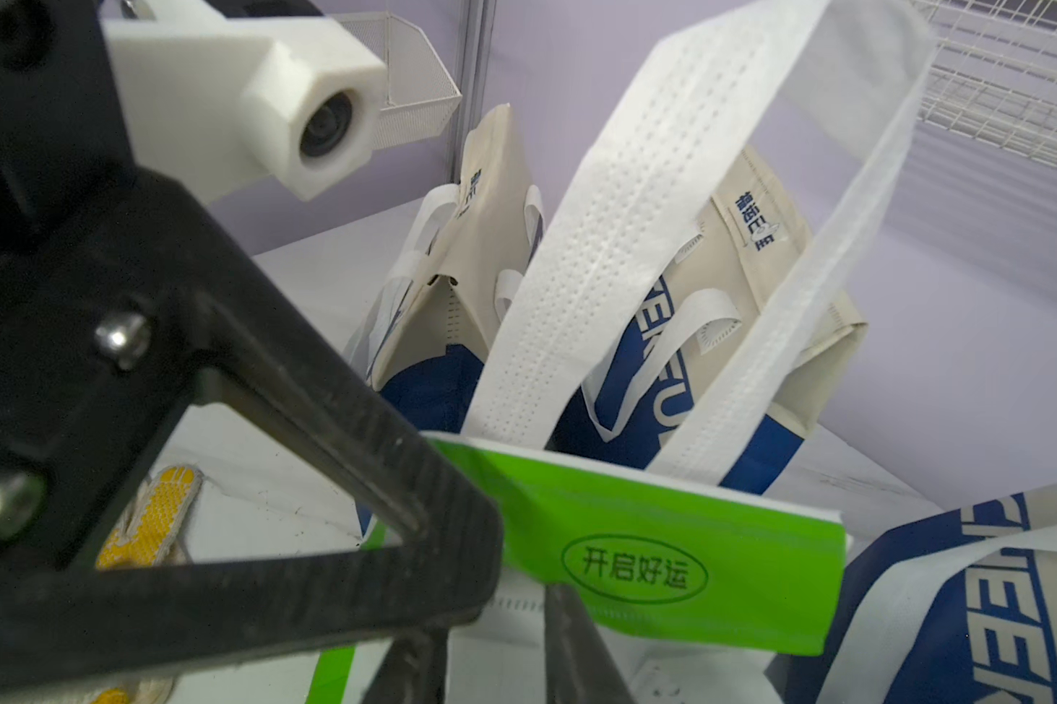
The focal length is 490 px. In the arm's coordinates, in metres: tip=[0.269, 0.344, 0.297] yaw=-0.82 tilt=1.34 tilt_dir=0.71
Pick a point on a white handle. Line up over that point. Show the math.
White handle: at (902, 611)
Where the gripper would land: (494, 612)
Error right in the picture ≈ 0.237 m
Error up in the picture ≈ 0.068 m
Picture right, in the arm's axes = (cos(yaw), sin(yaw)) = (cos(-0.82), sin(-0.82)) = (0.682, -0.731)
Picture up, in the arm's axes = (-sin(yaw), cos(yaw)) = (0.731, 0.682)
Move = error right * picture right + error up * picture up = 0.237 * (0.682, -0.731) + 0.068 * (0.731, 0.682) = (0.211, -0.127) m
New position = tip + move = (0.269, 0.344) + (0.211, -0.127) = (0.480, 0.217) m
Length of the move = sqrt(0.211^2 + (-0.127)^2) = 0.246 m
Lined up already (within 0.02 m)? 0.246 >= 0.02, so no
